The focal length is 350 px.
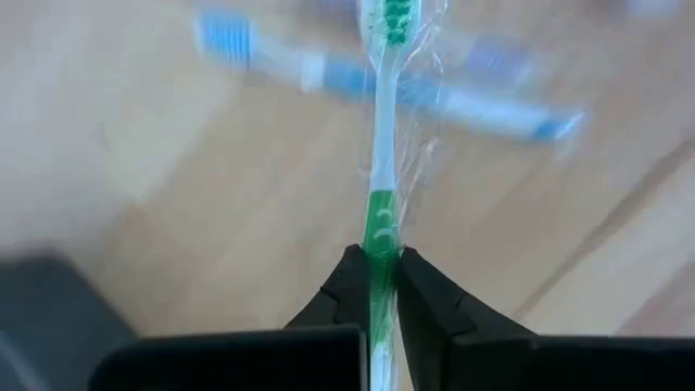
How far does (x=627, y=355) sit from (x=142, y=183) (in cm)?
20.5

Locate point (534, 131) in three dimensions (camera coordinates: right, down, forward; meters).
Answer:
(0.092, -0.034, 0.175)

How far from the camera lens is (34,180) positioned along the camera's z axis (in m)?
0.186

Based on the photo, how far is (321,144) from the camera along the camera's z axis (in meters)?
0.180

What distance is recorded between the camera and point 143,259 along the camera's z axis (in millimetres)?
189

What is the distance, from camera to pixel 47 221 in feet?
0.618

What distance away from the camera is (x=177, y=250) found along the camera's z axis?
0.188 meters

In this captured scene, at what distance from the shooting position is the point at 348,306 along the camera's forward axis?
68 mm

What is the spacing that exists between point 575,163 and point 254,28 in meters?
0.175

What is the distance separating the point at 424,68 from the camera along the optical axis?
0.572ft

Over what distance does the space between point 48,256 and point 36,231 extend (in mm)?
19

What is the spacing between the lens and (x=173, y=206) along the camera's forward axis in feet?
0.608

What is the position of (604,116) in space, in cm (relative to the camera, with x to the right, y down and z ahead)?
(12.7, -4.1, 17.4)

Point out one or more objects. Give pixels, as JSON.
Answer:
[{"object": "clear wrapper", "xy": [380, 163]}]
